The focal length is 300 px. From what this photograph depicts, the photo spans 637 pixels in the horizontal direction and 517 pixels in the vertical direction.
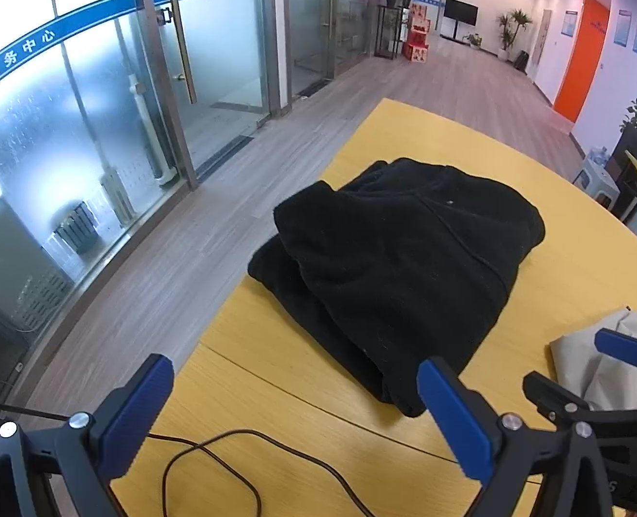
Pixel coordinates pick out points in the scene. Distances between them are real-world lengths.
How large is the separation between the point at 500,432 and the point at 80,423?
0.116 metres

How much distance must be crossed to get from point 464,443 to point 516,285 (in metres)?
0.365

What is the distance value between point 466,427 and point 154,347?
116.1 centimetres

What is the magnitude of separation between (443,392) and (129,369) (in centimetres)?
118.2

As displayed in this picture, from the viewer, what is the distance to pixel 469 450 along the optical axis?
64 mm

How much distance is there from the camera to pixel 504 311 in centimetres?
32.4

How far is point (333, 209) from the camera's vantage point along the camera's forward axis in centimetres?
31.3

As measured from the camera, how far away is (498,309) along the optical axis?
0.306 m

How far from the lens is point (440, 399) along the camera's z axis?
8.9 centimetres

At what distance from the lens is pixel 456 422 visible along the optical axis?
7.5 centimetres

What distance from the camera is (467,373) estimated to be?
0.280 m

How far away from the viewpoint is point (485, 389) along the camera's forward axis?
0.268 m

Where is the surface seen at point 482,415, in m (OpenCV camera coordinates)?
(0.049, 0.045, 0.069)

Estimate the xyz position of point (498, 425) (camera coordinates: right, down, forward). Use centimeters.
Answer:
(5.2, 4.7, 6.3)
